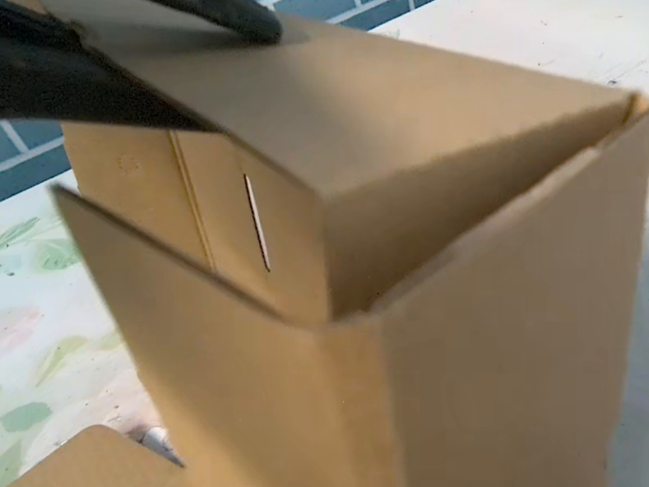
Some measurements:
- Compute the depth of the surface at <543, 19> in camera coordinates.
(1) 33.9 in (2) 9.5 in (3) 64.1 in (4) 18.0 in
- (4)
- Checking: how far is the surface at <403, 28> from the surface at <543, 19>?
(1) 8.3 in (2) 5.4 in
- (2)
- How far are the surface at <526, 20> and the surface at <80, 289> from each other?
(1) 8.2 in (2) 15.6 in (3) 29.4 in (4) 55.4 in
- (2)
